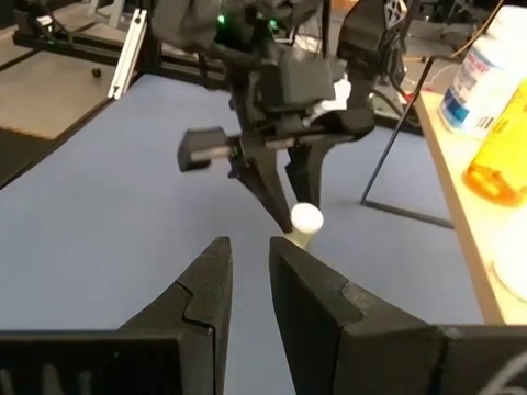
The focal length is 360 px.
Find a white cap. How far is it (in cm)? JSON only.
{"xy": [305, 214], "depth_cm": 30.2}
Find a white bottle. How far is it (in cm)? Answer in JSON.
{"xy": [505, 58], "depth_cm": 23.5}
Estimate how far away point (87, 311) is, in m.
0.284
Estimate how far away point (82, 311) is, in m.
0.283
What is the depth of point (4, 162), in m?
1.691
